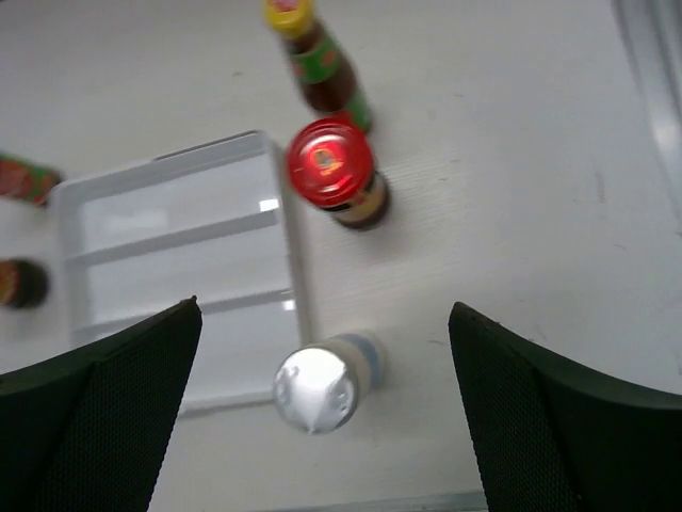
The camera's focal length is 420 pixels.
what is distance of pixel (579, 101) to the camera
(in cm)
It's about 39.2 centimetres away.

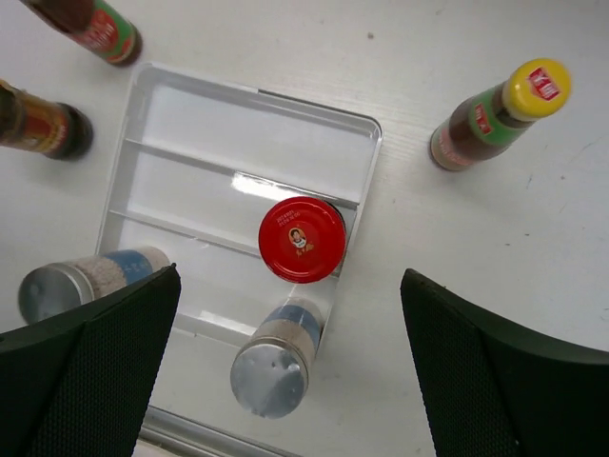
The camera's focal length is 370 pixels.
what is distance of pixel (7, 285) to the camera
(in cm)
It's about 47.2 centimetres away.

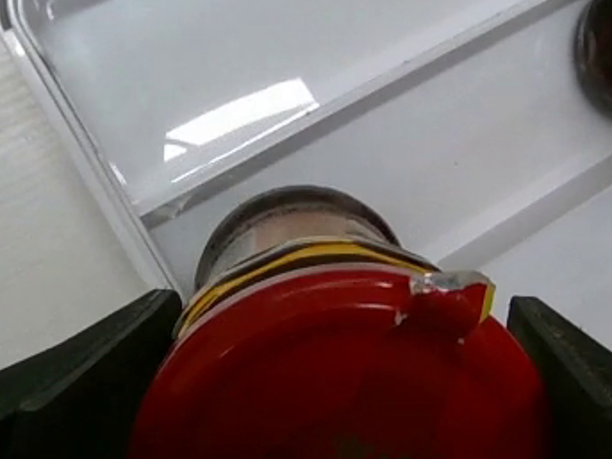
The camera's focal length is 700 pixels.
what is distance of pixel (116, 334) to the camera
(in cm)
It's about 12.1 centimetres away.

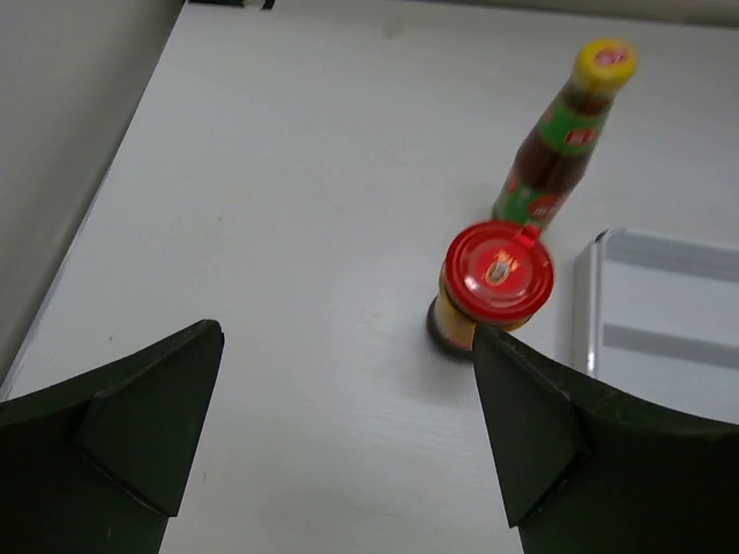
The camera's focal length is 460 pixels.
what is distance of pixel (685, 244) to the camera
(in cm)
It's about 36.8 centimetres away.

